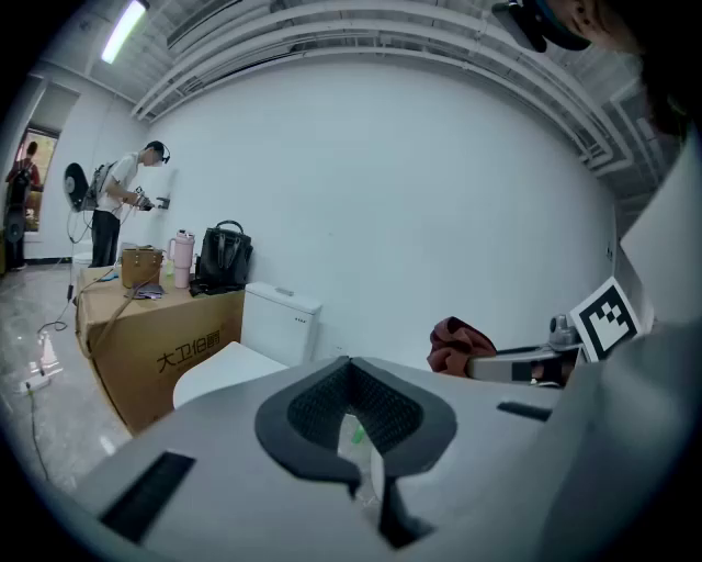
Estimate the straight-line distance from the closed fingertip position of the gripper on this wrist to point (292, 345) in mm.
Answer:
661

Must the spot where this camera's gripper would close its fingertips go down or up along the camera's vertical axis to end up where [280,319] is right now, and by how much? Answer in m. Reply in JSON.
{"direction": "down", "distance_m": 0.121}

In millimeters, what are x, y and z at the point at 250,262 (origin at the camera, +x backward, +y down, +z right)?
(-910, -100, -600)

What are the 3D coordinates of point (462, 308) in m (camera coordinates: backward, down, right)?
(-0.778, 0.158, 0.597)

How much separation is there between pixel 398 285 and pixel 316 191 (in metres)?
0.671

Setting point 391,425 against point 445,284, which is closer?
point 391,425

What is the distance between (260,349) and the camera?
70.0 cm

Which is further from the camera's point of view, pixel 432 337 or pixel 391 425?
pixel 432 337

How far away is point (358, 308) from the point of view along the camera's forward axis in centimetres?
84.1

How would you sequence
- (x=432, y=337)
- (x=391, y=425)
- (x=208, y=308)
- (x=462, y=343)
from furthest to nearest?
(x=208, y=308)
(x=432, y=337)
(x=462, y=343)
(x=391, y=425)

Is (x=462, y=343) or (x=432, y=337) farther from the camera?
(x=432, y=337)

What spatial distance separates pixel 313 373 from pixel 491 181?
48.95 inches

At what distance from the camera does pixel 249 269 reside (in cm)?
91.4

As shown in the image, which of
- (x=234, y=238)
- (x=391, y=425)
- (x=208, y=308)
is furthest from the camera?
(x=234, y=238)

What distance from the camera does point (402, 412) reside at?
0.202ft

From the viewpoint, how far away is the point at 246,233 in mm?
906

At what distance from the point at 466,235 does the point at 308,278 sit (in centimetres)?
87.5

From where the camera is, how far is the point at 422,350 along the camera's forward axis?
31.92 inches

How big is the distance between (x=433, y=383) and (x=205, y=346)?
928mm

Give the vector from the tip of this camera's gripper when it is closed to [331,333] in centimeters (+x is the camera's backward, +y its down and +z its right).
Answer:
(-75.6, 23.7, -10.7)

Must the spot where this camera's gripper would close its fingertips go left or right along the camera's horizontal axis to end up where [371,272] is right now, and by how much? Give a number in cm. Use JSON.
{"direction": "right", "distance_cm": 9.8}

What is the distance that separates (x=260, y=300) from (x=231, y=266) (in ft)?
0.870

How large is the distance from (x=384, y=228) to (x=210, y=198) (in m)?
1.273

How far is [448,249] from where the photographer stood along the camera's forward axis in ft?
2.541

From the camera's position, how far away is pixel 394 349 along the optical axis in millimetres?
828

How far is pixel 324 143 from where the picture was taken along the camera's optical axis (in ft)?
2.690

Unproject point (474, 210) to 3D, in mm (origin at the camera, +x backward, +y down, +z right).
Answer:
(-746, -381, 682)
